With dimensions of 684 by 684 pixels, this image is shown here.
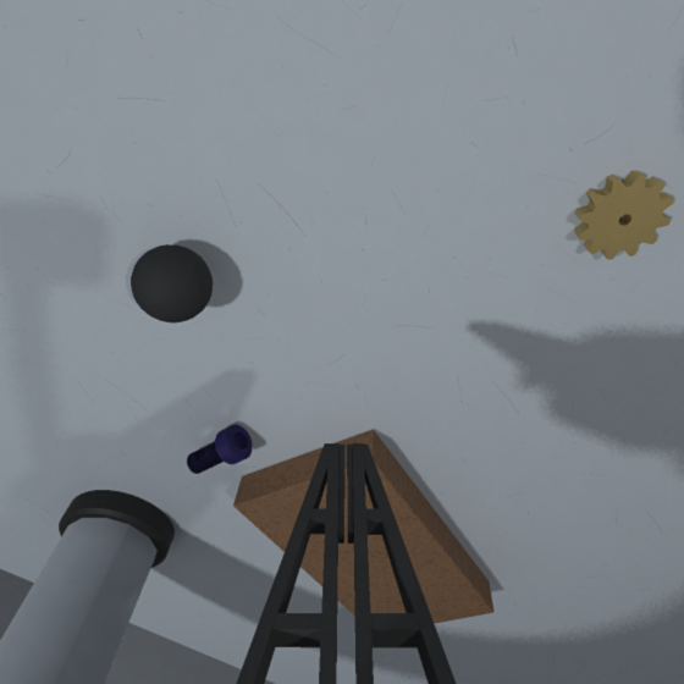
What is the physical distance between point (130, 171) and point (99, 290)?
0.08 meters

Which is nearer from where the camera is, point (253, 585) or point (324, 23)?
point (324, 23)

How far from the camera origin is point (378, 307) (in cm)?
27.3

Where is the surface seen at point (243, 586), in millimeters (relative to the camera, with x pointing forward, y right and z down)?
(467, -94, 234)

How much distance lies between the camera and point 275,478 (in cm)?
34.5

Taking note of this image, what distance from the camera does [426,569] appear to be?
37.5 centimetres

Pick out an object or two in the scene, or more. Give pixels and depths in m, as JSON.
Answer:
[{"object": "bolt", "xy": [222, 450], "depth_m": 0.319}, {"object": "box", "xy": [417, 522], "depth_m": 0.340}, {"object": "ball", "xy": [171, 283], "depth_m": 0.232}, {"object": "gear", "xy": [633, 209], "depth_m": 0.222}]

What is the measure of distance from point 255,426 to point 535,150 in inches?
9.32

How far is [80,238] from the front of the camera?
26.2 cm

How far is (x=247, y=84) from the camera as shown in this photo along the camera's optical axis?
0.695ft

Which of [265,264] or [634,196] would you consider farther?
[265,264]

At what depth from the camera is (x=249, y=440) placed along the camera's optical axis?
335 millimetres

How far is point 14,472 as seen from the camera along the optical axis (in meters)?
0.39

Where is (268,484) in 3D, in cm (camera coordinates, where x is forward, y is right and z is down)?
(34.4, -5.2, 10.0)

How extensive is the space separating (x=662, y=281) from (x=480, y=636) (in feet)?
1.33

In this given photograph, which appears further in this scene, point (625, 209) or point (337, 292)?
point (337, 292)

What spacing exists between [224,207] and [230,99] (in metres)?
0.05

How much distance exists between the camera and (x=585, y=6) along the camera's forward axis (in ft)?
0.61
